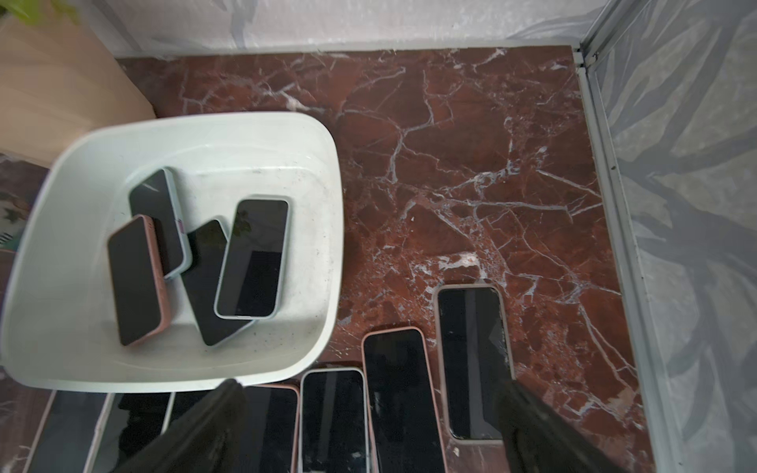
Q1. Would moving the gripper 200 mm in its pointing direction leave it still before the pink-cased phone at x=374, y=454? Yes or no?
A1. no

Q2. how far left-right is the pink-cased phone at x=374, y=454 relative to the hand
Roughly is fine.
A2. 4 mm right

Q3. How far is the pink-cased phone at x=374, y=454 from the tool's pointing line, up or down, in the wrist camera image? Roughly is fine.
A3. 229 mm down

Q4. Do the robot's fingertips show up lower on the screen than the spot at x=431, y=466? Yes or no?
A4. no

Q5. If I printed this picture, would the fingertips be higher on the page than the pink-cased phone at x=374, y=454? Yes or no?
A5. yes

